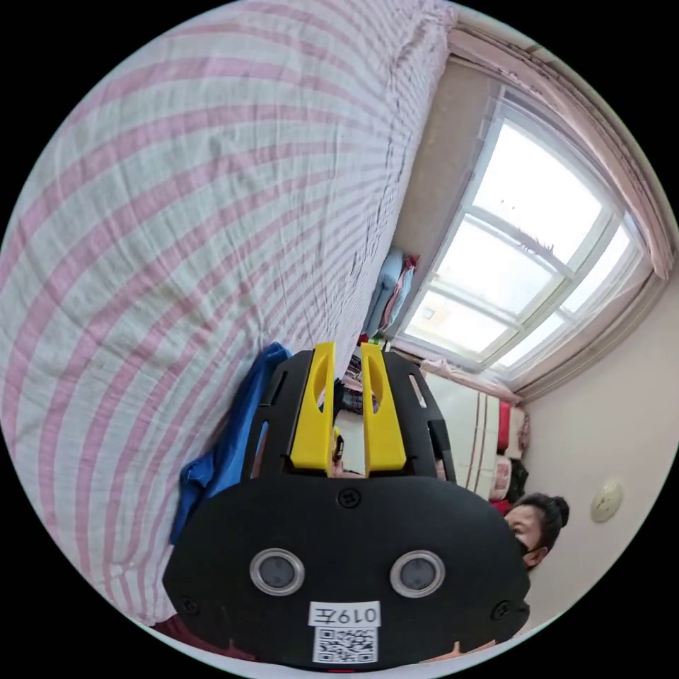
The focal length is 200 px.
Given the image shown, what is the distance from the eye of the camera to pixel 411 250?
1.538 meters

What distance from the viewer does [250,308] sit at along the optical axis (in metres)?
0.212

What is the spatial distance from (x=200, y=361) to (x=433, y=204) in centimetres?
162.2

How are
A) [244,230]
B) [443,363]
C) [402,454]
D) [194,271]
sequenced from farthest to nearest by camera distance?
[443,363], [244,230], [194,271], [402,454]

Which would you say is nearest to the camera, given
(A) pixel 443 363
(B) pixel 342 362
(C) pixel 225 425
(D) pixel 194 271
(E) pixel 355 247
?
(D) pixel 194 271

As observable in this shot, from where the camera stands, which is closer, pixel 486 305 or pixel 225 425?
pixel 225 425

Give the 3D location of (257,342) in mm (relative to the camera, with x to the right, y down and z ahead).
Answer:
(-114, -2, 255)

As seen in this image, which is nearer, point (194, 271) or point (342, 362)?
point (194, 271)

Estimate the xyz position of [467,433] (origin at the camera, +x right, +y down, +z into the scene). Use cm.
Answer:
(160.1, 113.7, 206.9)

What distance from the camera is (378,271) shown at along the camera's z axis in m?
1.188

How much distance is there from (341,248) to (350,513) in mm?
442

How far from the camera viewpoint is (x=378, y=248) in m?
0.828

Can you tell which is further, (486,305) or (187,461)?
(486,305)

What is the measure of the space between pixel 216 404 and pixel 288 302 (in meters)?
0.180

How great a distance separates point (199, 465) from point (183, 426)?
66 millimetres

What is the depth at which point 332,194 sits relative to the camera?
251mm

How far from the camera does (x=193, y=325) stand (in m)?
0.137

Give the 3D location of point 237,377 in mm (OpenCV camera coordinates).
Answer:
(-133, 42, 232)

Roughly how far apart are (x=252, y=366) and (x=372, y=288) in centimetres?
108.3

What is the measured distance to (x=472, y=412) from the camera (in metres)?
2.231

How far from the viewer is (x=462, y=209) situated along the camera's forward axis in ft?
3.662

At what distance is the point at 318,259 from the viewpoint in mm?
325

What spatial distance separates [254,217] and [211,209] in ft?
0.165
